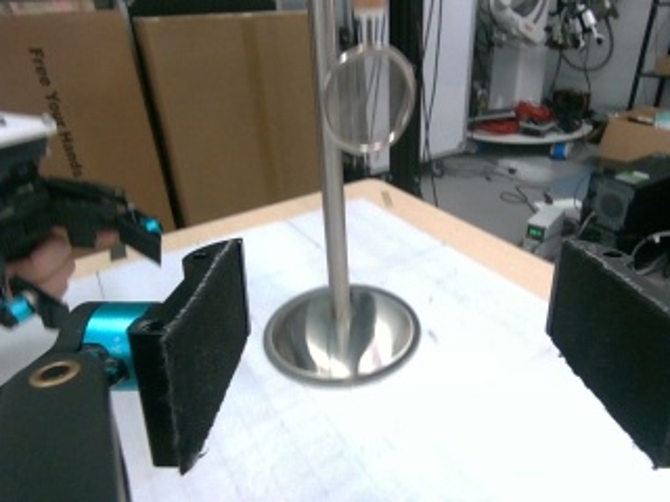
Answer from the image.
1. Quick check: how far is the stand at (329, 166) from the whisk at (365, 97) (cm)?
7.3 cm
2. Which is closer to where the photo was taken from, the whisk at (365, 97) or the stand at (329, 166)?
the whisk
3. Is the distance from the camera to the point at (668, 139) greater than the distance to the point at (482, 72)? Reply YES or NO.
NO
